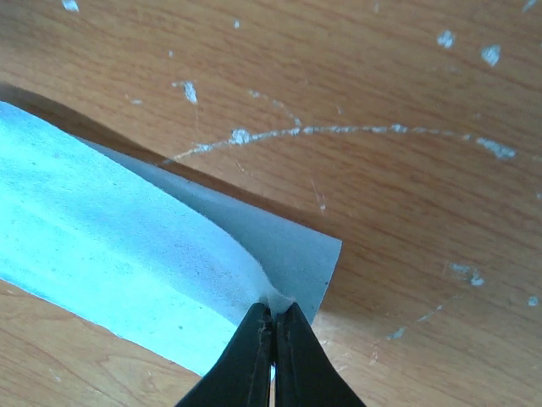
- Distance from camera to the point at (79, 62): does it exceed 26 centimetres? (Y/N)
- N.
- Estimate how far from the lens the point at (182, 79) is.
- About 10.3 centimetres.
- Estimate depth: the point at (175, 39).
- About 10.1 centimetres.
- Find the distance between the point at (201, 310) and the camera.
- About 11.7 centimetres.
- Please report the distance between the lens and the point at (172, 25).
- About 10.0 centimetres.
